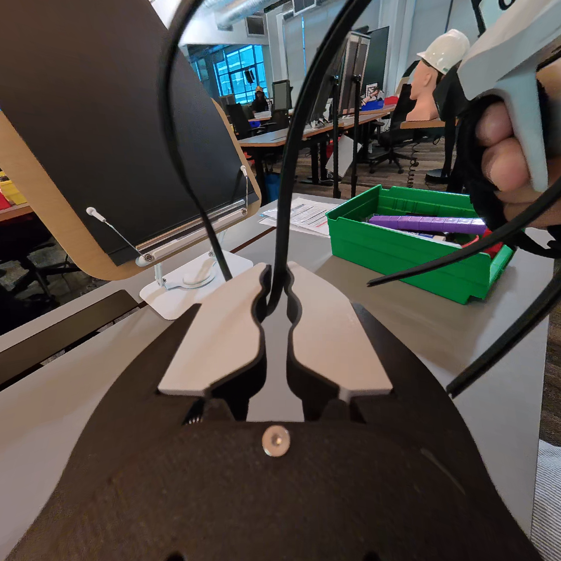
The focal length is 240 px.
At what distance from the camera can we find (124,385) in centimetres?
6.5

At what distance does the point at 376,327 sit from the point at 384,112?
421.8cm

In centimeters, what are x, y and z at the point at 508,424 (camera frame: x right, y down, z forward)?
(23.7, 14.9, 24.5)

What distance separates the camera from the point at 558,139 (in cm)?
9.1

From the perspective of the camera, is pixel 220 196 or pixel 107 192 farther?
pixel 220 196

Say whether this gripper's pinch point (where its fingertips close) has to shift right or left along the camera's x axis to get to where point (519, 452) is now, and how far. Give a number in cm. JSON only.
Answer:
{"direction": "right", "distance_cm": 23.1}

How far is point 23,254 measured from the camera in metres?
1.664

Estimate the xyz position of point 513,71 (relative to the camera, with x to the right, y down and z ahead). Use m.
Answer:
(0.070, -0.063, 0.070)

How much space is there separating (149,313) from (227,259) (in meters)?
0.211

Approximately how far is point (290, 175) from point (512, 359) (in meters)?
0.380

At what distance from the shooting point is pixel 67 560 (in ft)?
0.119

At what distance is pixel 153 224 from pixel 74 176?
0.106m

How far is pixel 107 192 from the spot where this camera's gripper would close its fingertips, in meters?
0.325

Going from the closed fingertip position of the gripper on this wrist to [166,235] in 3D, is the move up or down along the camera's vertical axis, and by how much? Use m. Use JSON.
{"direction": "up", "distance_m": 0.062}

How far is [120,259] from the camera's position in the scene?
0.334 metres

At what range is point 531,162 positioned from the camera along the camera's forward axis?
8.4 centimetres

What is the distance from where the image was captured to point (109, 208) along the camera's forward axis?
33.1 cm

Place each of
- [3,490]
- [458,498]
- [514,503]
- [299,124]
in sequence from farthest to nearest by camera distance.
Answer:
1. [3,490]
2. [514,503]
3. [299,124]
4. [458,498]

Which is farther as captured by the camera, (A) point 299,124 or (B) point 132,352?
(B) point 132,352

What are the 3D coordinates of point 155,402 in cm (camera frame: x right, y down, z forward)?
(-3.2, 3.2, 6.1)

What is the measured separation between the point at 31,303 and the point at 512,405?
2462 millimetres

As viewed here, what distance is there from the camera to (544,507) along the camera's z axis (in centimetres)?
24.9

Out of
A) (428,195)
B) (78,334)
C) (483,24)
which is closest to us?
(483,24)

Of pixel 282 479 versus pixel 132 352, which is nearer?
pixel 282 479

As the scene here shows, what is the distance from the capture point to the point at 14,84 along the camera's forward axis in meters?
0.288

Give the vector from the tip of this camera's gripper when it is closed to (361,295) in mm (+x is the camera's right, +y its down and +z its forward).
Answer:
(149, 36, 284)

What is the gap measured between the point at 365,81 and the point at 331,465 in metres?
6.504
